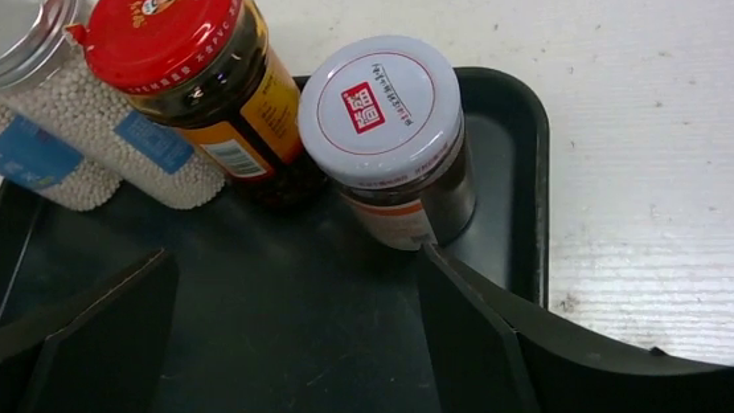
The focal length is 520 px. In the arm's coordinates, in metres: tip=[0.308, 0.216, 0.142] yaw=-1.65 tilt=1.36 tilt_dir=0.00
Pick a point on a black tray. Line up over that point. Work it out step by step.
Black tray: pixel (298, 397)
Spot straight below the gripper: (391, 338)
Gap right in the image ≈ -0.048 m
Gap up in the image ≈ -0.025 m
Image right, in the arm's axes = (cos(yaw), sin(yaw)) = (cos(-1.65), sin(-1.65)) = (-0.079, -0.997)
Image up, in the arm's axes = (-sin(yaw), cos(yaw)) = (0.997, -0.079)
Move = gap right × image right + gap up × image up = -0.048 × (-0.079, -0.997) + (-0.025) × (0.997, -0.079) = (-0.021, 0.050) m
Target = tip + move = (0.308, 0.216) + (-0.021, 0.050) = (0.287, 0.266) m
Distance to move = √((-0.021)² + 0.050²) = 0.054 m
Lined up before moving (within 0.02 m)? 0.054 ≥ 0.02, so no
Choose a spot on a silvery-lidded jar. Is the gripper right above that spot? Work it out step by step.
Silvery-lidded jar: pixel (7, 44)
Spot straight below the gripper: (391, 338)
Gap right in the image ≈ -0.102 m
Gap up in the image ≈ 0.086 m
Image right, in the arm's axes = (cos(yaw), sin(yaw)) = (cos(-1.65), sin(-1.65)) = (-0.079, -0.997)
Image up, in the arm's axes = (-sin(yaw), cos(yaw)) = (0.997, -0.079)
Move = gap right × image right + gap up × image up = -0.102 × (-0.079, -0.997) + 0.086 × (0.997, -0.079) = (0.094, 0.095) m
Target = tip + move = (0.308, 0.216) + (0.094, 0.095) = (0.402, 0.311) m
Distance to move = √(0.094² + 0.095²) = 0.134 m
Lined up (within 0.02 m)? 0.134 ≥ 0.02, so no
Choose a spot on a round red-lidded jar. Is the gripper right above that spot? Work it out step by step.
Round red-lidded jar: pixel (176, 37)
Spot straight below the gripper: (391, 338)
Gap right in the image ≈ -0.037 m
Gap up in the image ≈ 0.080 m
Image right, in the arm's axes = (cos(yaw), sin(yaw)) = (cos(-1.65), sin(-1.65)) = (-0.079, -0.997)
Image up, in the arm's axes = (-sin(yaw), cos(yaw)) = (0.997, -0.079)
Move = gap right × image right + gap up × image up = -0.037 × (-0.079, -0.997) + 0.080 × (0.997, -0.079) = (0.083, 0.031) m
Target = tip + move = (0.308, 0.216) + (0.083, 0.031) = (0.391, 0.247) m
Distance to move = √(0.083² + 0.031²) = 0.089 m
Lined up (within 0.02 m)? 0.089 ≥ 0.02, so no
